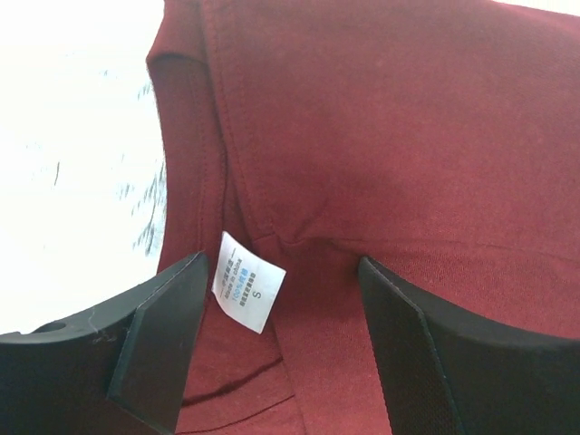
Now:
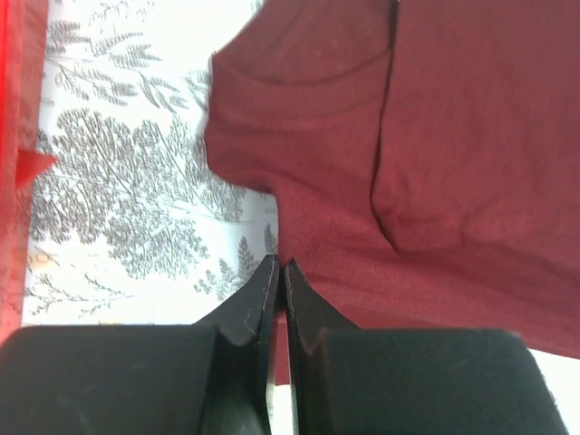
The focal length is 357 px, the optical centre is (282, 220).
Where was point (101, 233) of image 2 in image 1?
out of view
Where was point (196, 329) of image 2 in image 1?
on the gripper
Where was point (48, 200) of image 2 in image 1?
out of view
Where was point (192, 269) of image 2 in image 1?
out of view
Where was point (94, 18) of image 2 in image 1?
out of view
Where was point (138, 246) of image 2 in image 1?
out of view
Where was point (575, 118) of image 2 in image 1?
out of view
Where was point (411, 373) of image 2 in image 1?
on the gripper
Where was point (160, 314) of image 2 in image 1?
out of view
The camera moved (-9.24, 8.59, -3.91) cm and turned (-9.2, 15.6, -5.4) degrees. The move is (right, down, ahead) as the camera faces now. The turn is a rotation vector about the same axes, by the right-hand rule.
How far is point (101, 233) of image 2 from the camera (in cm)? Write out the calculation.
In image 1: out of view, so can't triangulate
Depth by eye ~ 21.0 cm
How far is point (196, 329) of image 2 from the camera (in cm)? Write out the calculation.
In image 1: it moves with the camera, so can't triangulate
Depth by eye ~ 3.3 cm
